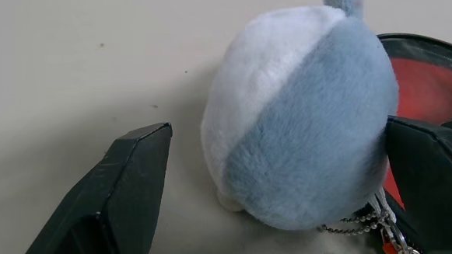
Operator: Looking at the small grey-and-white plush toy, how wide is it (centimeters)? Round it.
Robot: 7 centimeters
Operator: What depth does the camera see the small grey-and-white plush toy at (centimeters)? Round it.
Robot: 8 centimeters
